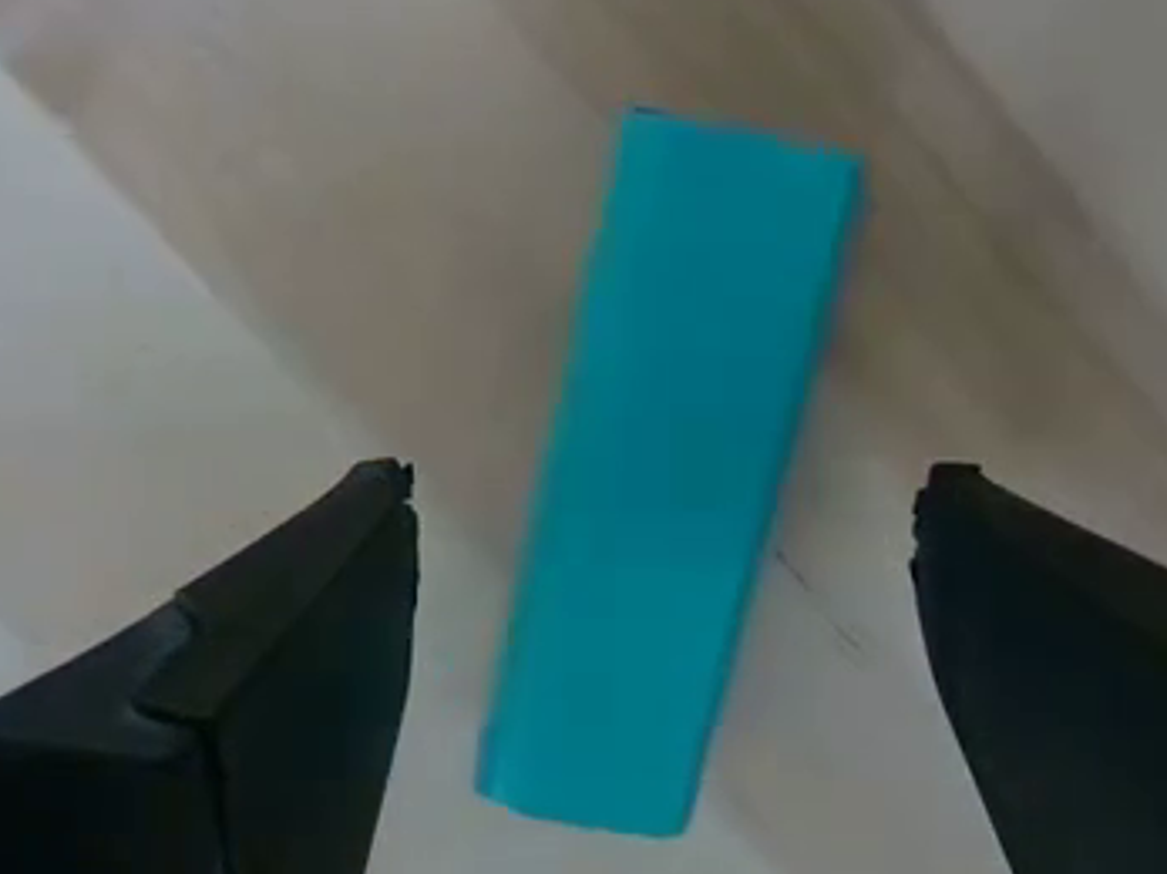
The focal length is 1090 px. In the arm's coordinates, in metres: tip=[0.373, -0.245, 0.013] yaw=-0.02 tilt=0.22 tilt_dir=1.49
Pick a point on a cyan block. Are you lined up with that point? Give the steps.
Cyan block: pixel (684, 462)
Spot straight below the gripper: (671, 506)
Offset right in the image ≈ 0.001 m
Offset up in the image ≈ 0.005 m
Image right, in the arm's axes = (cos(yaw), sin(yaw)) = (cos(-0.02), sin(-0.02)) = (1.000, -0.020)
Image up, in the arm's axes = (-sin(yaw), cos(yaw)) = (0.020, 1.000)
Move = offset right * image right + offset up * image up = 0.001 * (1.000, -0.020) + 0.005 * (0.020, 1.000) = (0.001, 0.005) m
Target = tip + move = (0.373, -0.245) + (0.001, 0.005) = (0.374, -0.240) m
Length of the move = sqrt(0.001^2 + 0.005^2) = 0.005 m
Lined up (within 0.02 m)? 0.005 < 0.02, so yes
